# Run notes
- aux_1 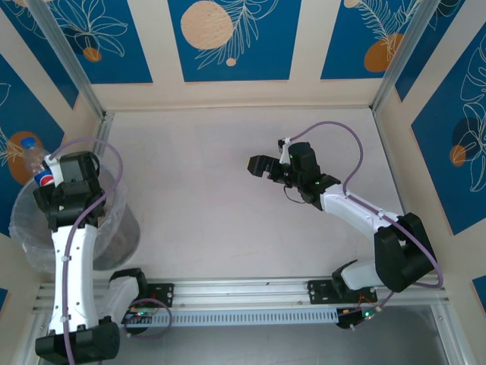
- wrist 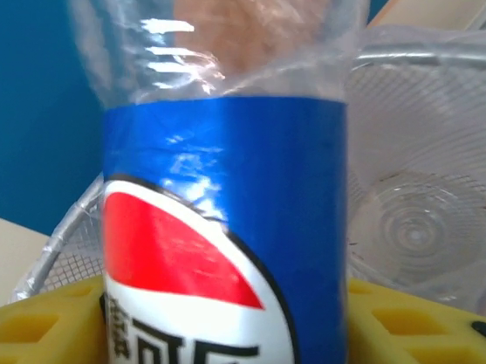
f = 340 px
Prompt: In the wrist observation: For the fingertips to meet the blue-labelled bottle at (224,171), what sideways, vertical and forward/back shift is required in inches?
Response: 0.0 inches right, 1.8 inches up, 0.8 inches back

